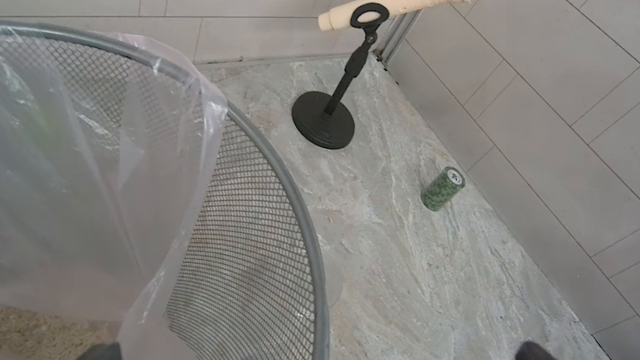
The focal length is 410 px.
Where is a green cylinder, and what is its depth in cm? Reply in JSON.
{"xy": [444, 189], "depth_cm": 64.0}
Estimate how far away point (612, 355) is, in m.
0.690
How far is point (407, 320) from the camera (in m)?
0.524
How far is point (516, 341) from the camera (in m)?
0.573
